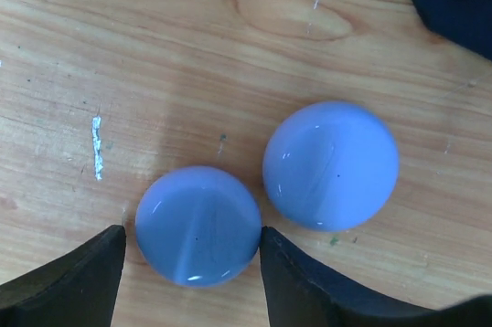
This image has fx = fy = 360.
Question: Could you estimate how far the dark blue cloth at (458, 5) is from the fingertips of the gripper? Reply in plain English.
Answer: Roughly 0.126 metres.

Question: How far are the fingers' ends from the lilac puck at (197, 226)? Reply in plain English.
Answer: Around 0.020 metres, I'd say.

